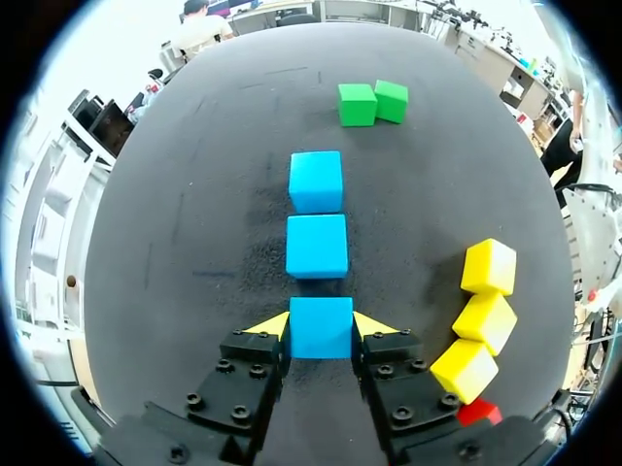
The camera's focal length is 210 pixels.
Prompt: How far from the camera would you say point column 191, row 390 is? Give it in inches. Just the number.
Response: 4.0

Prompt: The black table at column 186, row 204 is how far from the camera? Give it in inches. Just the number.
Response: 5.9

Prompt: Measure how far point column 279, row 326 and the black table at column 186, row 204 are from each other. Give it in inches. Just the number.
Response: 5.4

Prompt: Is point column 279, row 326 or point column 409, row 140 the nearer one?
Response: point column 279, row 326

